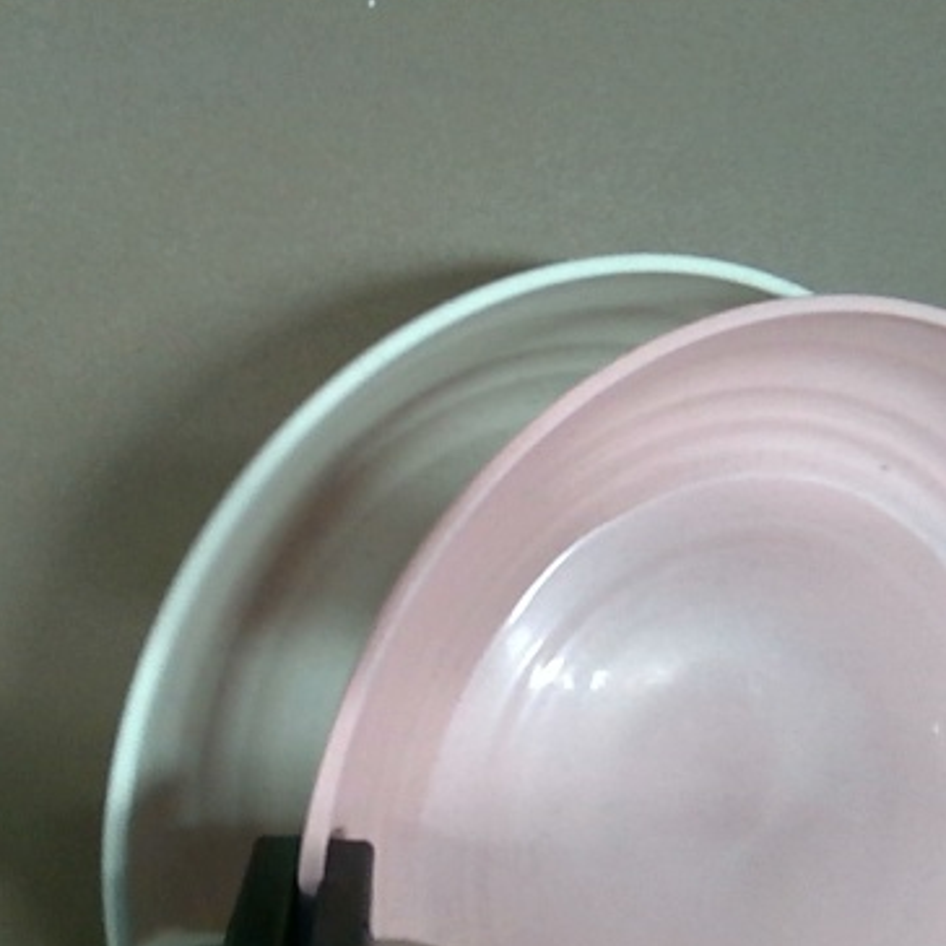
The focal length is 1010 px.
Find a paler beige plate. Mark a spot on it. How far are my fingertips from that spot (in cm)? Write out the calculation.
Where the fingertips would meet: at (311, 935), depth ≈ 16.4 cm
Paler beige plate: at (276, 593), depth ≈ 19.5 cm
Ahead = object depth - fingertip depth = 19.5 - 16.4 = 3.1 cm
Right of the fingertips ≈ -0.9 cm
Down from the fingertips ≈ -5.5 cm
Distance = √(ahead² + right² + down²) = √(3.1² + (-0.9)² + (-5.5)²) = 6.4 cm
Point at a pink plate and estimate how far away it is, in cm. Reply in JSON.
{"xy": [783, 749], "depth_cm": 20.1}
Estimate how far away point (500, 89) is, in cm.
18.3
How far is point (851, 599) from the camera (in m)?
0.20
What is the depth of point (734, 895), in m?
0.20
